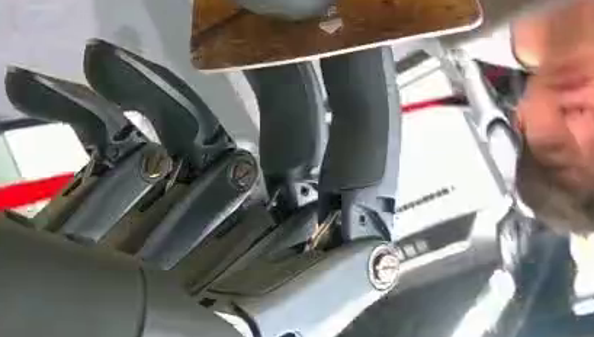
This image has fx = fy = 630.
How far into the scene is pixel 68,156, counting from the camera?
Its depth is about 350 cm.
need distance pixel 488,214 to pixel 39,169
Straight line: 418 cm.
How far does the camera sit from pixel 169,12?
Its depth is about 155 cm.
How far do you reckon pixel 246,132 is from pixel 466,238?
Approximately 499 cm.
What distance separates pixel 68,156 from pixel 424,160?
That's roughly 365 cm.
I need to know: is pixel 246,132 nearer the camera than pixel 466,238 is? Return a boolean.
true
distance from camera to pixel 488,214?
Roughly 601 cm from the viewpoint.
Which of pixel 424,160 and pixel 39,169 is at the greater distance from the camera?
Pixel 424,160 is further away.
